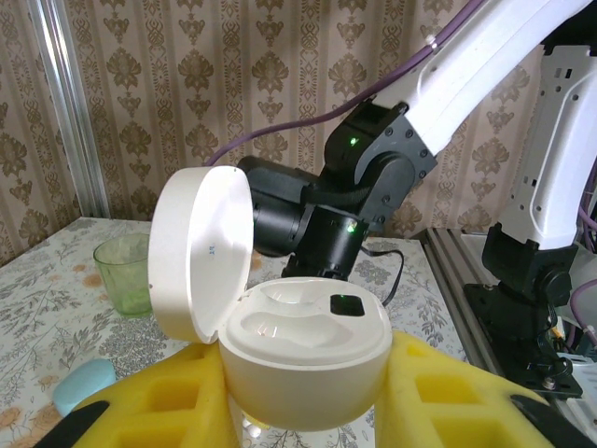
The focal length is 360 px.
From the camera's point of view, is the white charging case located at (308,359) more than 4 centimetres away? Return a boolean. True
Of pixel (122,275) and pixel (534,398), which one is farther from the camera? Pixel (122,275).
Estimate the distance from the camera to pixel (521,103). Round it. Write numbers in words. Sixty-five centimetres.
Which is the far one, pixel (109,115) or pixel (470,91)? Pixel (109,115).
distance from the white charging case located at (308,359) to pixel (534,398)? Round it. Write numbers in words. Four centimetres.
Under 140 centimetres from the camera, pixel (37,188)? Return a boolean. True
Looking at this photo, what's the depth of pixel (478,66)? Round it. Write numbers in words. Twenty-eight centimetres.
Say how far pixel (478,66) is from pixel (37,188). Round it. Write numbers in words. Seventy-four centimetres.
